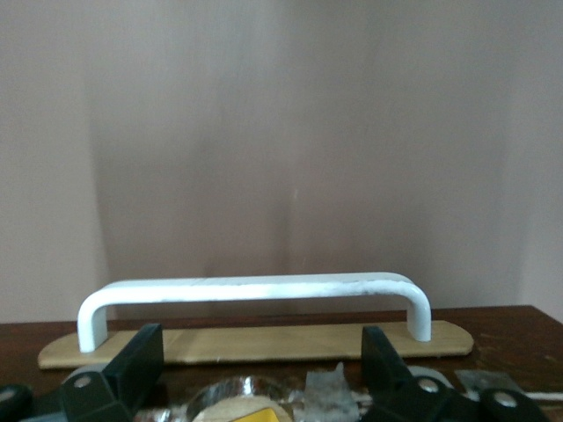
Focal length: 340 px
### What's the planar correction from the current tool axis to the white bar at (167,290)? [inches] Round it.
The gripper should go 2 in left and 1 in up.

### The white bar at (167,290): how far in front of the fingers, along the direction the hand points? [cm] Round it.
Around 1 cm to go.

